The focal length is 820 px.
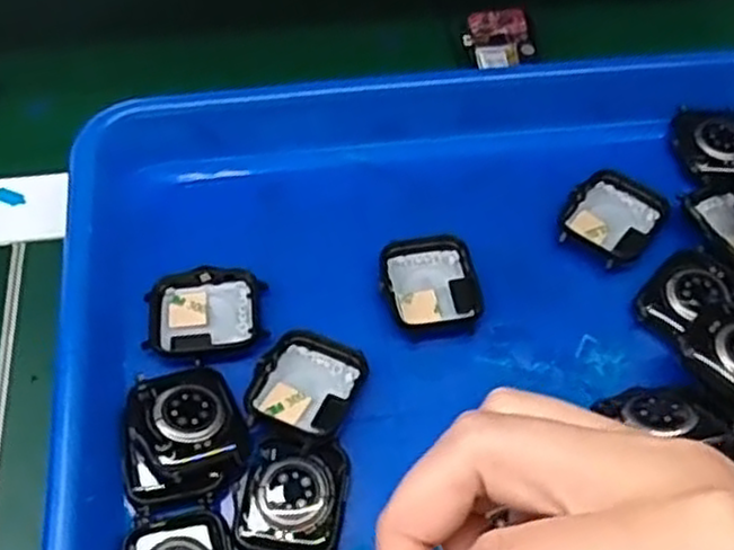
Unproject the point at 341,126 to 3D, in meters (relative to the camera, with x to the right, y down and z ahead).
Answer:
(-0.012, -0.069, 0.385)

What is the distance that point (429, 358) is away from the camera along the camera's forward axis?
321mm

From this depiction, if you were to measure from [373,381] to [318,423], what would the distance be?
2.9cm

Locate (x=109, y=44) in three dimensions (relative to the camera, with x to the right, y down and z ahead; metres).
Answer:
(-0.777, -0.697, 2.468)

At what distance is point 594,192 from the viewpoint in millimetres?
370

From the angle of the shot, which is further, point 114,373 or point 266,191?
point 266,191

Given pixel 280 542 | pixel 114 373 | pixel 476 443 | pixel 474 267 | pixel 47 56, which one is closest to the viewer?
pixel 476 443

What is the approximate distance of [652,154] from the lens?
38.9cm

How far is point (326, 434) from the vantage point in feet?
0.965

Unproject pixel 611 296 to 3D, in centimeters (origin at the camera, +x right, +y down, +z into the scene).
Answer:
(9.9, 0.9, 33.7)

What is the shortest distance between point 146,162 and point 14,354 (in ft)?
0.323

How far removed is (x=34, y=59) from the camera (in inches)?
94.51

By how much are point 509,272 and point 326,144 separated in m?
0.107

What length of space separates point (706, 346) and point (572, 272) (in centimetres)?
6.3

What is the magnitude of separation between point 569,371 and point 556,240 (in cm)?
6.0

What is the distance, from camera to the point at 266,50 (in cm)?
159.8

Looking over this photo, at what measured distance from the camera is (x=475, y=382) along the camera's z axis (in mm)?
319

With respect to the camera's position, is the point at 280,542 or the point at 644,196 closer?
the point at 280,542

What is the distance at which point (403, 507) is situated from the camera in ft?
0.617

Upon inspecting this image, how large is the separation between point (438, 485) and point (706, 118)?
0.899 ft

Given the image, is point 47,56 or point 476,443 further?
point 47,56

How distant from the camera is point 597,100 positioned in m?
0.397

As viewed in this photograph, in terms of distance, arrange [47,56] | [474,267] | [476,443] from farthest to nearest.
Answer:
1. [47,56]
2. [474,267]
3. [476,443]
